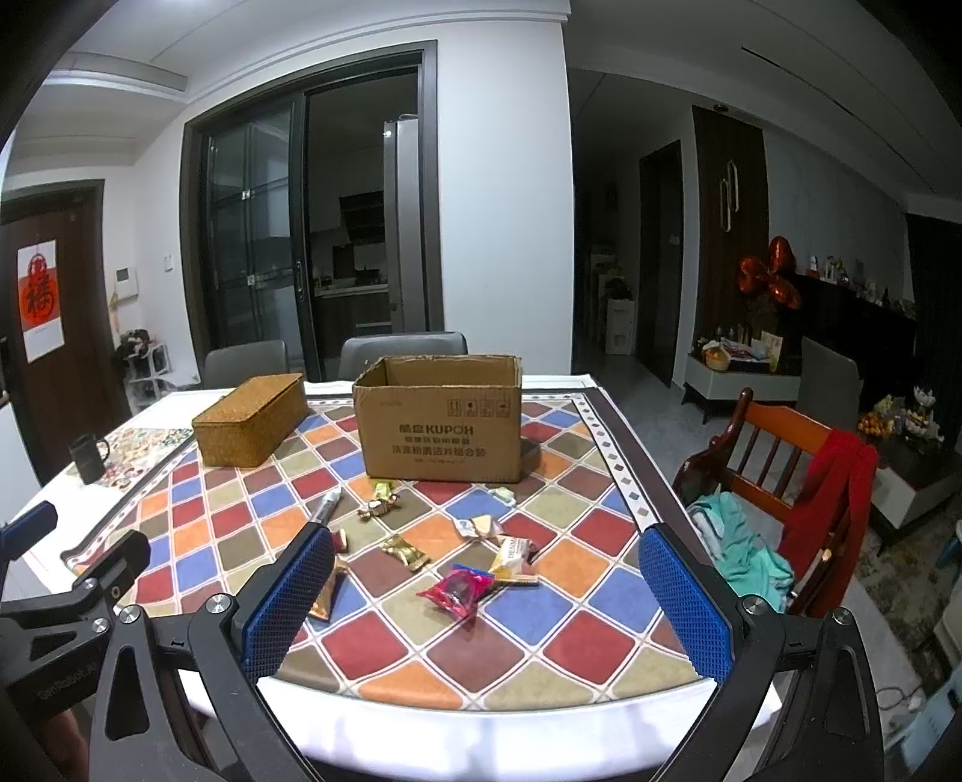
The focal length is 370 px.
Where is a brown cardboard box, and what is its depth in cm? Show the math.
Pixel: (432, 416)
Opposite edges: (356, 418), (519, 418)
Apparent size = 519 - 356 = 163 px
Real size ≈ 22.5 cm
Distance from the camera = focal length * real size / apparent size = 370 * 22.5 / 163 = 51.1 cm
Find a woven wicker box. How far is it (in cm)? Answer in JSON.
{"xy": [245, 427], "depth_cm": 54.4}
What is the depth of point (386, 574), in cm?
37.5
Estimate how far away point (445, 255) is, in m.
1.521
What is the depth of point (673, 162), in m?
2.248
